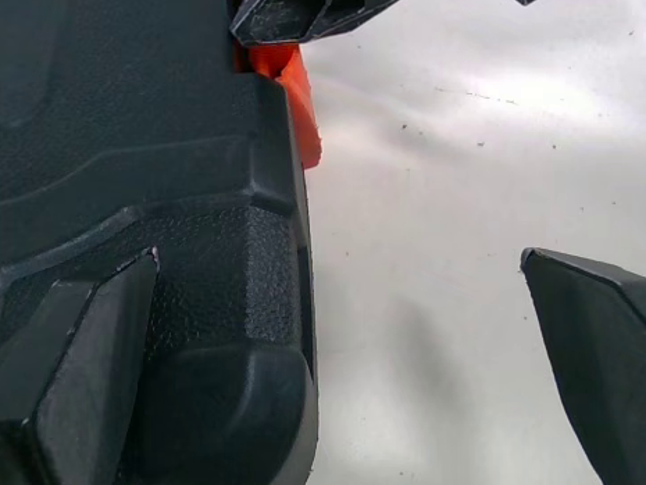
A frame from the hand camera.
Camera distance of the spot at pixel x=435, y=413?
(1) 0.074 m
(2) 0.104 m
(3) 0.146 m
(4) 0.053 m
Answer: (3)
Can you estimate how far the spot at pixel x=435, y=413 is from the spot at pixel x=249, y=384?
(1) 0.073 m
(2) 0.046 m
Answer: (1)
Who's closer to the camera, the spot at pixel x=605, y=177 or the spot at pixel x=261, y=54?
(1) the spot at pixel x=605, y=177
(2) the spot at pixel x=261, y=54
Answer: (2)
Work out how far the spot at pixel x=249, y=384 is from the camera's viewpoint.
(1) 0.089 m
(2) 0.400 m
(3) 0.848 m
(4) 0.189 m
Answer: (1)
